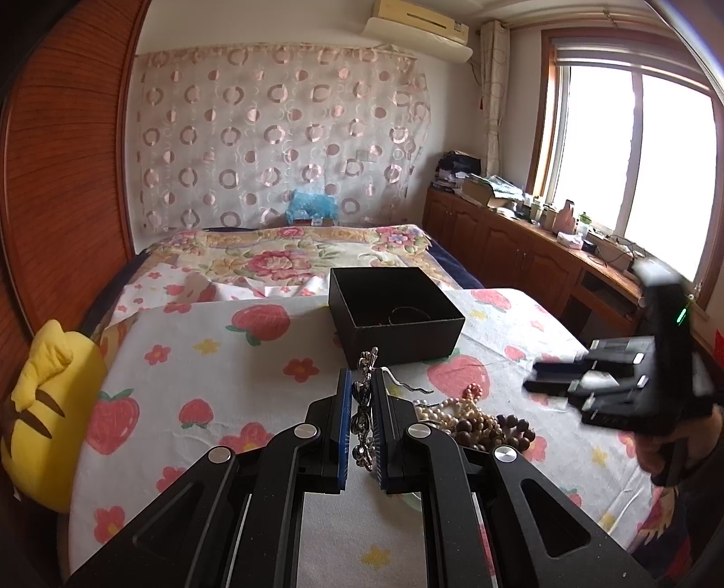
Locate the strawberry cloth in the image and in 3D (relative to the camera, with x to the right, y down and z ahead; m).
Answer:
(226, 362), at (-0.147, 0.059, 0.274)

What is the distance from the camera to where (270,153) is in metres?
1.717

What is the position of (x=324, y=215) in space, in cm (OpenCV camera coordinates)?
(-27.5, -68.2, 198.5)

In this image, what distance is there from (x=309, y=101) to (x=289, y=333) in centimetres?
197.7

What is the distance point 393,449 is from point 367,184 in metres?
2.218

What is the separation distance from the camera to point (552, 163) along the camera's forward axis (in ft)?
4.941

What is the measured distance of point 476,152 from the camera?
1.971 metres

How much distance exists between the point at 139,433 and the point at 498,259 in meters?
1.826

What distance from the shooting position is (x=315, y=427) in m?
0.079

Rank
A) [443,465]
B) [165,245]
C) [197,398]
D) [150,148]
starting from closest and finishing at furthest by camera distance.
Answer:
[443,465]
[197,398]
[165,245]
[150,148]

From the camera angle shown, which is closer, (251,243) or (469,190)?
(251,243)

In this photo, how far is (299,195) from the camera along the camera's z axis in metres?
1.976

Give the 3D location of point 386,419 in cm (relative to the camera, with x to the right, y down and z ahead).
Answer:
(0.8, 3.7, 8.7)

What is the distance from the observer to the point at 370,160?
1949mm

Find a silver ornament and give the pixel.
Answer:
[364,402]

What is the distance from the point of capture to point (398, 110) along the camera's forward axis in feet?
5.759

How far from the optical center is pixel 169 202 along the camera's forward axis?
1621 millimetres

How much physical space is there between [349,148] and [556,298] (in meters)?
1.741

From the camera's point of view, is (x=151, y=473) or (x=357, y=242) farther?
(x=357, y=242)
